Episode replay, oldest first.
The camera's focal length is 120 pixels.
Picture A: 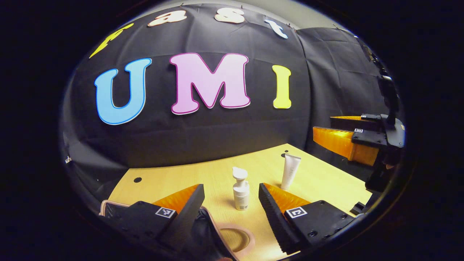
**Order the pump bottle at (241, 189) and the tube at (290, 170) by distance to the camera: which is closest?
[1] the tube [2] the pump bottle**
[2] the pump bottle

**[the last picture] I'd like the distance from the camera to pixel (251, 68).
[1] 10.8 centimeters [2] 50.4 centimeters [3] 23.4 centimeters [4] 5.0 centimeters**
[2] 50.4 centimeters

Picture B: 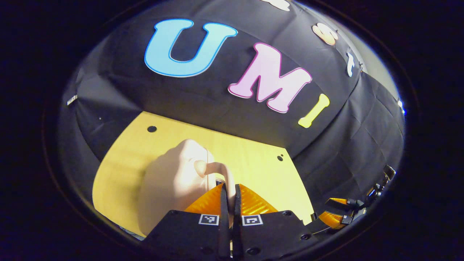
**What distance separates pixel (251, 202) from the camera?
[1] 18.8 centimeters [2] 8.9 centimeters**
[2] 8.9 centimeters

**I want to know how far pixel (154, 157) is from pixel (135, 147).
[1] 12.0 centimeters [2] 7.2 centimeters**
[1] 12.0 centimeters

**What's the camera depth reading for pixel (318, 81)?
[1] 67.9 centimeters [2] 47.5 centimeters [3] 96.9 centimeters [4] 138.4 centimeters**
[2] 47.5 centimeters

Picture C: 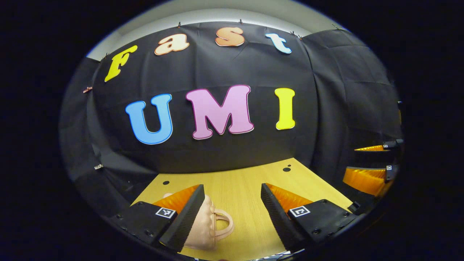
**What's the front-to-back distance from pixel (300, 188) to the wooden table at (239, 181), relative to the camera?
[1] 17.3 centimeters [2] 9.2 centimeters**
[1] 17.3 centimeters

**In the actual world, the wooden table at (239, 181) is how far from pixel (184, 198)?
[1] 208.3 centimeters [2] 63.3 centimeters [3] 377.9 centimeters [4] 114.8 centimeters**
[2] 63.3 centimeters

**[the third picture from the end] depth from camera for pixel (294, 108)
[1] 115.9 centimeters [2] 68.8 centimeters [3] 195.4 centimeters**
[2] 68.8 centimeters

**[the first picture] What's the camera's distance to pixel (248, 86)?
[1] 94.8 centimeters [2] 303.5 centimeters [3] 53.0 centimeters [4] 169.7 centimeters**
[3] 53.0 centimeters

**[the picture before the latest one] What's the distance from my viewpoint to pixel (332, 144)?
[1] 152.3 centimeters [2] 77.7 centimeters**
[2] 77.7 centimeters

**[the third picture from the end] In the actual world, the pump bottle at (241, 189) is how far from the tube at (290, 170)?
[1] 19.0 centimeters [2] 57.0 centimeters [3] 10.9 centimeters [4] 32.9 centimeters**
[1] 19.0 centimeters

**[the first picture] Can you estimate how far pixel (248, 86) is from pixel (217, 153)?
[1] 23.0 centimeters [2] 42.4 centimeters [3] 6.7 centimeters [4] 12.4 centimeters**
[2] 42.4 centimeters

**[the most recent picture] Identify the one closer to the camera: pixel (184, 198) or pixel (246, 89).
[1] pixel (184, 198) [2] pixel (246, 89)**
[1] pixel (184, 198)

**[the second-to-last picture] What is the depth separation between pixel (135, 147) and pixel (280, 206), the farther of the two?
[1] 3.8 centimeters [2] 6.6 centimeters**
[2] 6.6 centimeters

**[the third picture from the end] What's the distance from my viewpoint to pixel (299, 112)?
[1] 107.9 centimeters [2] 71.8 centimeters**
[2] 71.8 centimeters

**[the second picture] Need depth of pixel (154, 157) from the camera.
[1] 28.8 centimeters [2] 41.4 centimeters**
[2] 41.4 centimeters

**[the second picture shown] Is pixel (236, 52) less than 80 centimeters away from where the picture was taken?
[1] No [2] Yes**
[2] Yes

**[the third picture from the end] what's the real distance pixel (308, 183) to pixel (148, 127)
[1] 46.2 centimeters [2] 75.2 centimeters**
[2] 75.2 centimeters

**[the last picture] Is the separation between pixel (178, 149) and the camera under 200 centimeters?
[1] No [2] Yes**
[2] Yes

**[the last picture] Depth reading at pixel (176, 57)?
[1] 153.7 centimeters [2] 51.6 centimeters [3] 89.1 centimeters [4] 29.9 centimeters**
[2] 51.6 centimeters

